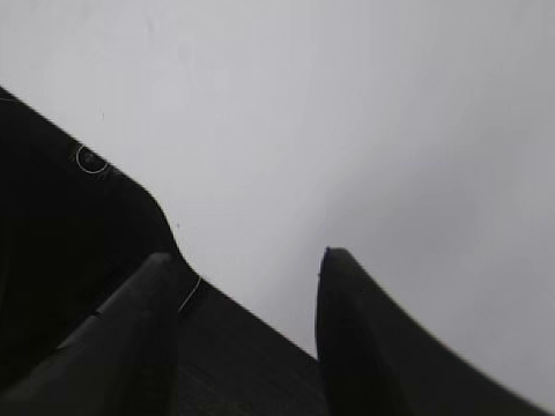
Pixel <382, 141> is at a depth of 12.9 in.
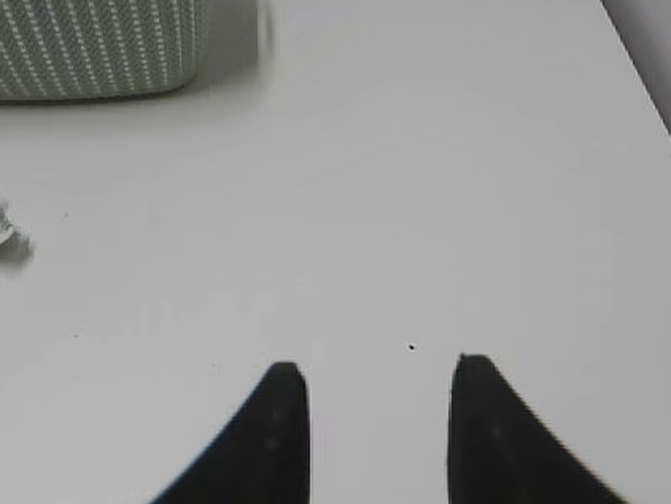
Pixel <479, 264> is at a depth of 16.5 in.
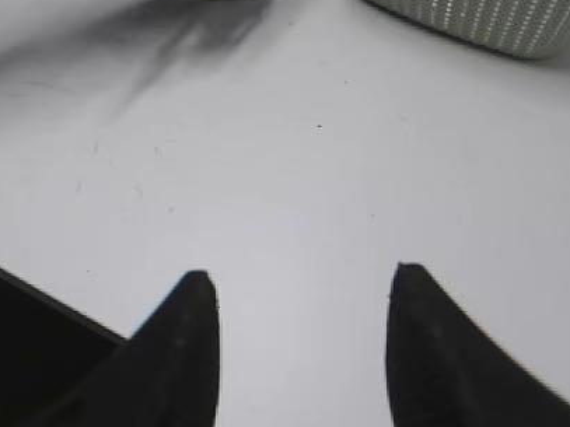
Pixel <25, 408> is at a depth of 39.3 in.
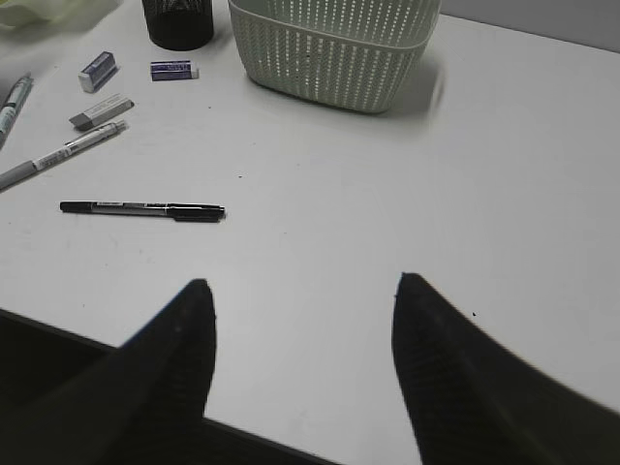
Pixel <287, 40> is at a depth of 18.0 in.
